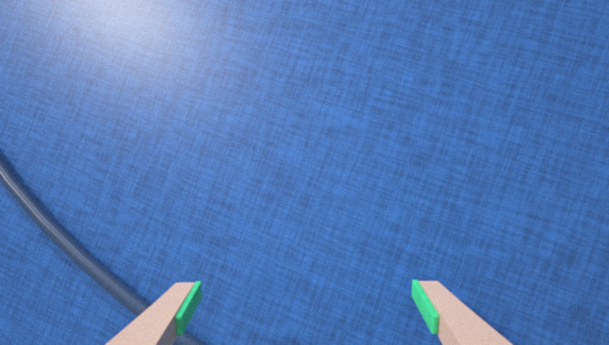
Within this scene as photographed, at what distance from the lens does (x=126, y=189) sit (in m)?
0.20

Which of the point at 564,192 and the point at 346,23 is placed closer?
the point at 564,192

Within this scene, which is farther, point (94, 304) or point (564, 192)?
point (94, 304)

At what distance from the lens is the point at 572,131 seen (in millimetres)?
154

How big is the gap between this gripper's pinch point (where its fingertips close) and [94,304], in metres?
0.10

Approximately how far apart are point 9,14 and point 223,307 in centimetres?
18.3

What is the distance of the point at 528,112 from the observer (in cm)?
15.9

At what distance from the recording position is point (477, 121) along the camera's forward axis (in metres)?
0.16

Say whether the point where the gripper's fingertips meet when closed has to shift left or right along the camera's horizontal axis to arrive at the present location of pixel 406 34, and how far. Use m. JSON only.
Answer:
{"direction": "right", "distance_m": 0.039}

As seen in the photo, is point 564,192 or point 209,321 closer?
point 564,192

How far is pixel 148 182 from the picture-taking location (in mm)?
193

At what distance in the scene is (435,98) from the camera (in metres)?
0.17

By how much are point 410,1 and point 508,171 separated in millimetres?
75

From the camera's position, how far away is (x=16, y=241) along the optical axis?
20.5 centimetres

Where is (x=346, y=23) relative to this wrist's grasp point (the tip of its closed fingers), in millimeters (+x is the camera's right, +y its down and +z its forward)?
(16, -99, 31)

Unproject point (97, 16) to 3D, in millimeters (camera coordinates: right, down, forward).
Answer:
(-98, -74, 211)

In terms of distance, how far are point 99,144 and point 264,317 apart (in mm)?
107

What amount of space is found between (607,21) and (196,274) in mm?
179

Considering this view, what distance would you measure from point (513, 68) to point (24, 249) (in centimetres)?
22.0

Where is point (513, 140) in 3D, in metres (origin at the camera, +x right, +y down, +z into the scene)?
(0.074, -0.011, 0.159)

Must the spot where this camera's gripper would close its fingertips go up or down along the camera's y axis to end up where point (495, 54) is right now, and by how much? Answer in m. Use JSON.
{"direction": "up", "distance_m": 0.082}

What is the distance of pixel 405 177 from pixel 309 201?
0.04 metres

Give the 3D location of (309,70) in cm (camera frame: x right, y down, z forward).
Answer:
(0.2, -4.1, 18.1)

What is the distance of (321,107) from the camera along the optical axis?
0.18m

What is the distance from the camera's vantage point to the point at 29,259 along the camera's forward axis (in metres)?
0.20
